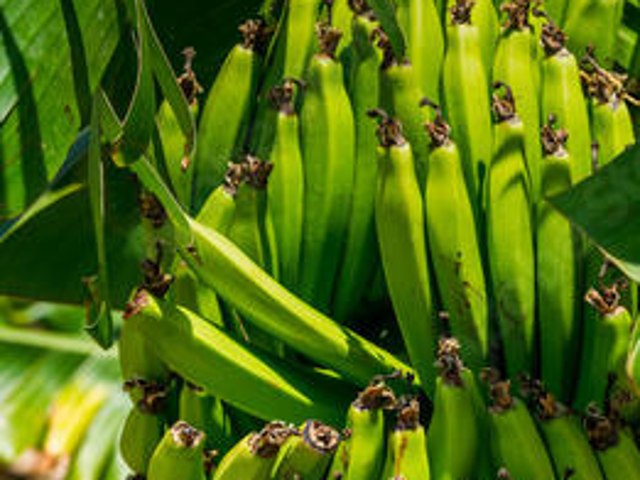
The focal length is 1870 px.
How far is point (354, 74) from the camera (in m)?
0.957
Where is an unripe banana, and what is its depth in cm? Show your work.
Position in the image: (324, 170)
Edge pixels: (320, 309), (329, 25)
Size in pixels = sqrt((329 - 320)^2 + (309 - 25)^2) = 284 px
Physical size: about 14.4 cm
Distance = focal length * physical size / size in pixels = 1870 * 14.4 / 284 = 94.8 cm
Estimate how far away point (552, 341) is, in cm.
93.9
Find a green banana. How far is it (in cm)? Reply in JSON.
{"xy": [364, 167], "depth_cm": 95.6}
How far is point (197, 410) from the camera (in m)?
0.946
